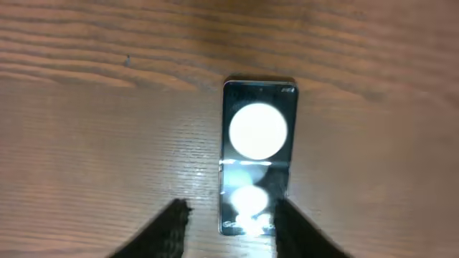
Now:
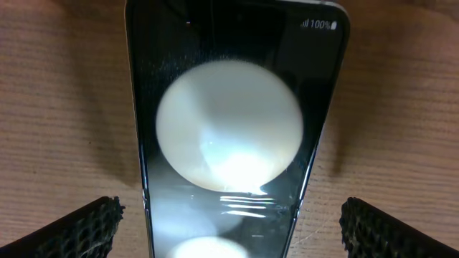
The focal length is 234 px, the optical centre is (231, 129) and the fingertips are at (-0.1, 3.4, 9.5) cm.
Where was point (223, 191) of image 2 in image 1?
[256, 159]
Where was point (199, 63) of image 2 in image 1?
[247, 105]
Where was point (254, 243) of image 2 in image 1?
[271, 187]
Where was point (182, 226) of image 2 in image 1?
[237, 180]
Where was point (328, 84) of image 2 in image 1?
[294, 110]
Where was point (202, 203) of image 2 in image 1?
[246, 167]
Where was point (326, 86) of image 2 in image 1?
[293, 111]
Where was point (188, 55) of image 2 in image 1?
[243, 102]
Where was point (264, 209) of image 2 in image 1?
[274, 168]
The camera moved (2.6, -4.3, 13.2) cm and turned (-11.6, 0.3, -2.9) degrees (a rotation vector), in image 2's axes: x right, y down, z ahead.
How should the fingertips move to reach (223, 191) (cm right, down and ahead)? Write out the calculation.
Same point in image 1: (256, 159)
Lens distortion: small
Corrected for the turn = (256, 159) rotated by (11.6, -0.3, 2.9) degrees = (254, 113)
Parallax in y = 113 - 191 = -78 px
Pixels from centre = 113 - 129 = -16 px
Depth = (focal length * move down - pixels from centre * move ahead) / parallax = (234 * (-4.3) - (-16) * 13.2) / (-78) = (-1006.2 - (-211.2)) / (-78) = -795 / (-78) = 10.2 cm
Right of the camera = (x - centre x) * depth / focal length = (223 - 231) * 10.2 / 234 = -0.3 cm
Down from the camera = (y - centre y) * depth / focal length = (191 - 129) * 10.2 / 234 = 2.7 cm
From the fingertips = (right, down, depth) - fingertips = (-0.3, 2.7, 10.2) - (-0.1, 3.4, 9.5) = (-0.2, -0.7, 0.7) cm
Between the fingers? maybe
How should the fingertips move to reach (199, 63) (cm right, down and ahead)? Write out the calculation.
Same point in image 1: (247, 105)
Lens distortion: small
Corrected for the turn = (247, 105) rotated by (11.6, -0.3, 2.9) degrees = (249, 56)
Parallax in x = 249 - 199 = 50 px
Pixels from centre = 249 - 231 = 18 px
Depth = (focal length * move right - pixels from centre * move ahead) / parallax = (234 * 2.6 - 18 * 13.2) / 50 = (608.4 - 237.6) / 50 = 370.8 / 50 = 7.4 cm
Right of the camera = (x - centre x) * depth / focal length = (199 - 231) * 7.4 / 234 = -1.0 cm
Down from the camera = (y - centre y) * depth / focal length = (63 - 129) * 7.4 / 234 = -2.1 cm
From the fingertips = (right, down, depth) - fingertips = (-1.0, -2.1, 7.4) - (-0.1, 3.4, 9.5) = (-0.9, -5.5, -2.1) cm
Between the fingers? no
